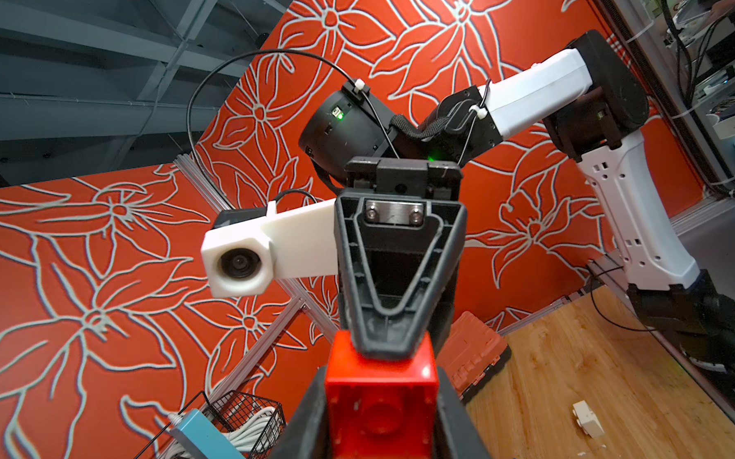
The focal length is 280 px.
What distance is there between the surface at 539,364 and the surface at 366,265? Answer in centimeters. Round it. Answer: 64 cm.
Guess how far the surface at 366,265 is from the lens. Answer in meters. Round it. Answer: 0.10 m.
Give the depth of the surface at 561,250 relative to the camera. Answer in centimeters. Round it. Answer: 68 cm.
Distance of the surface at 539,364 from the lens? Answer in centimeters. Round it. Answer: 57 cm.
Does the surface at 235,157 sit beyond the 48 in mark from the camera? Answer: No.
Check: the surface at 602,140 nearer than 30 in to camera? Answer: Yes.
